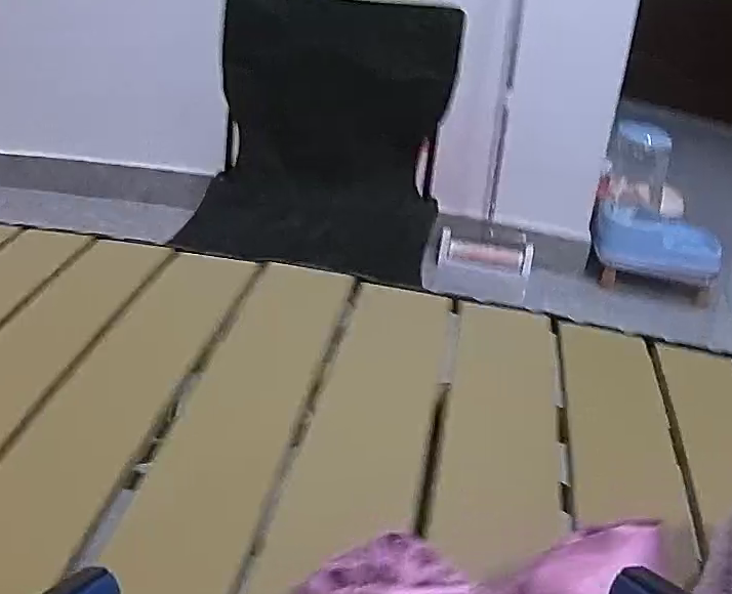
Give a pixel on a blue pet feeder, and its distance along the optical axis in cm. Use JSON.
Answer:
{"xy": [653, 221], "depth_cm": 167.7}

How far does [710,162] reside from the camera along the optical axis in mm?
3006

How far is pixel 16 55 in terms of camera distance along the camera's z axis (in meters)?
1.693

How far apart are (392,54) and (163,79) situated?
30.19 inches

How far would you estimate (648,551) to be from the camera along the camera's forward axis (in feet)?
0.652

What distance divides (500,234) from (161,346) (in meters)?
1.380

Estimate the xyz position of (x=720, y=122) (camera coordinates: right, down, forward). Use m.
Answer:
(1.826, -0.950, 3.619)

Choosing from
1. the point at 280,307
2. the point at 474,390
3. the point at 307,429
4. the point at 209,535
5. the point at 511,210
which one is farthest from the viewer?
the point at 511,210

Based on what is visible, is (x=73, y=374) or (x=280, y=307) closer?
(x=73, y=374)

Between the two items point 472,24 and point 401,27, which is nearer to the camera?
point 401,27

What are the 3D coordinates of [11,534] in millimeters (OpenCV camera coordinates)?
(-135, 87, 258)

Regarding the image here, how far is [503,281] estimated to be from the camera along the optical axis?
162.5cm

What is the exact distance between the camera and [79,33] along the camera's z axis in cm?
164.6

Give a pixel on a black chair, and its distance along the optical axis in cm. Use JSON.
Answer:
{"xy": [330, 134], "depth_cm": 116.3}

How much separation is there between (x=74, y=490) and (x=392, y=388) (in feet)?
0.523

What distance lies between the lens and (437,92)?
3.659 feet

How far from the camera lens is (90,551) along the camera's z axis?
0.258 metres

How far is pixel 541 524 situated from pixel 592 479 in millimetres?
42

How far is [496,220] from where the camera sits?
5.548 feet

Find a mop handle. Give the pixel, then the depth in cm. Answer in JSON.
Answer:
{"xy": [512, 52], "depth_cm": 151.7}
